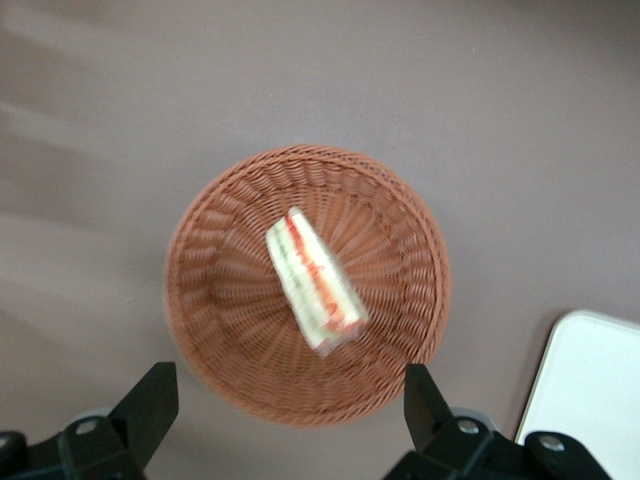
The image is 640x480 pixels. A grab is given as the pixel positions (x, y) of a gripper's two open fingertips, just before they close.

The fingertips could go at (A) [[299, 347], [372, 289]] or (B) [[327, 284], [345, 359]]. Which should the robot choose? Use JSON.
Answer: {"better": "A", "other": "slips"}

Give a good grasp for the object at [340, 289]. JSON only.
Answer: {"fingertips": [[282, 328], [358, 268]]}

